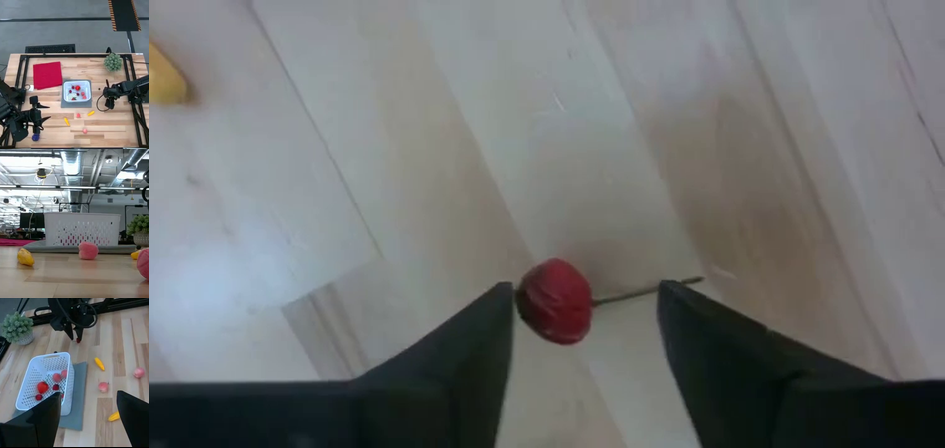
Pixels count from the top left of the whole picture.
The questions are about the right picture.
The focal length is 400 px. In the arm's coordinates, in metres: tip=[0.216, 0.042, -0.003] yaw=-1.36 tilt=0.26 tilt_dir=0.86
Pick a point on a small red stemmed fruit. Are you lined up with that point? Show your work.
Small red stemmed fruit: pixel (555, 300)
Going straight down, the gripper lands at: (587, 294)
Offset right in the image ≈ -0.008 m
Offset up in the image ≈ 0.000 m
Image right, in the arm's axes = (cos(yaw), sin(yaw)) = (cos(-1.36), sin(-1.36)) = (0.209, -0.978)
Image up, in the arm's axes = (-sin(yaw), cos(yaw)) = (0.978, 0.209)
Move = offset right · image right + offset up · image up = -0.008 · (0.209, -0.978) + 0.000 · (0.978, 0.209) = (-0.002, 0.008) m
Goal = tip + move = (0.216, 0.042) + (-0.002, 0.008) = (0.214, 0.050) m
Length of the move = √((-0.002)² + 0.008²) = 0.008 m
Lined up (within 0.02 m)? 0.008 < 0.02, so yes
